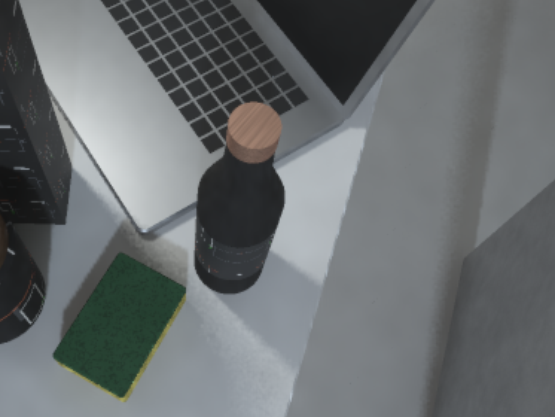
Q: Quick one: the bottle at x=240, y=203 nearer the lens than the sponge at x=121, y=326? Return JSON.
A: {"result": true}
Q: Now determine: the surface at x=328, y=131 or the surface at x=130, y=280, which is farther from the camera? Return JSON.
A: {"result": "surface at x=328, y=131"}
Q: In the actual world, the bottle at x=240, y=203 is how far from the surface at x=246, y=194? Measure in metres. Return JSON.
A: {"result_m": 0.009}
